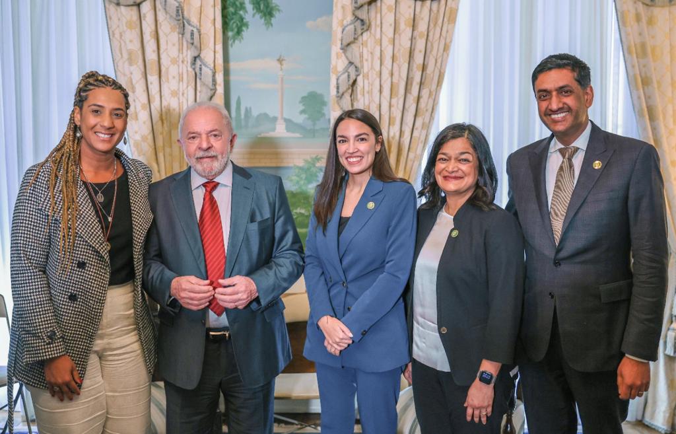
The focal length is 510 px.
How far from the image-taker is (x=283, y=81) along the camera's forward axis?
3361 mm

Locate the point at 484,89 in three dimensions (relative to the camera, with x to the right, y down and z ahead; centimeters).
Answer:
(96, -83, 335)

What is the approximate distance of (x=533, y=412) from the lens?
197 centimetres

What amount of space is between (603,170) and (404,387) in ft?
6.13

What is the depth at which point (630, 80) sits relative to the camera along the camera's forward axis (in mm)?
3225

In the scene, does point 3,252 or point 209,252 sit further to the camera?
point 3,252

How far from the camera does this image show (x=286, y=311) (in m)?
3.20

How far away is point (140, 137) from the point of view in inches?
128

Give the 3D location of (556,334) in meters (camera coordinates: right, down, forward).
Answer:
(0.80, 0.43, 1.87)

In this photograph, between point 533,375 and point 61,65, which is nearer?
point 533,375

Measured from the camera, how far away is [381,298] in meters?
1.88

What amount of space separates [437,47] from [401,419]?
7.42ft

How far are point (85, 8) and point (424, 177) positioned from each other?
2.61 m

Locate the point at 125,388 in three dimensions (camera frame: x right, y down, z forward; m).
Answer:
(-0.80, 0.64, 1.93)

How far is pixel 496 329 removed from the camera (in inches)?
67.8

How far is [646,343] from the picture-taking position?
1.72 m

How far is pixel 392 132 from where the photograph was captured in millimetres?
3238

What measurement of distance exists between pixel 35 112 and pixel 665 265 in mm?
3589

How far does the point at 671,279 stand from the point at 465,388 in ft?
7.08

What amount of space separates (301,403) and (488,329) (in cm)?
198
